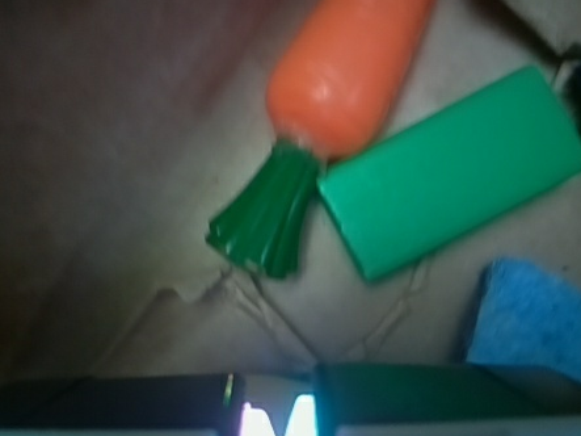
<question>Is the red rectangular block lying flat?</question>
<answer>The block is green, not red.</answer>
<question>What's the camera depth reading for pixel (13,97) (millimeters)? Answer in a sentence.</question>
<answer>The camera is 79 mm from pixel (13,97).</answer>
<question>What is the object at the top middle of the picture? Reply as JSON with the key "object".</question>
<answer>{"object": "toy carrot"}</answer>
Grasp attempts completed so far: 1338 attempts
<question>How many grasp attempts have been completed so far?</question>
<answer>1338 attempts</answer>
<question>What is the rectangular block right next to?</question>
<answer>The rectangular block is right next to the toy carrot.</answer>
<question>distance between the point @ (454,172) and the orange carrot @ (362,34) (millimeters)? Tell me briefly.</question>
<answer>Roughly 38 mm.</answer>
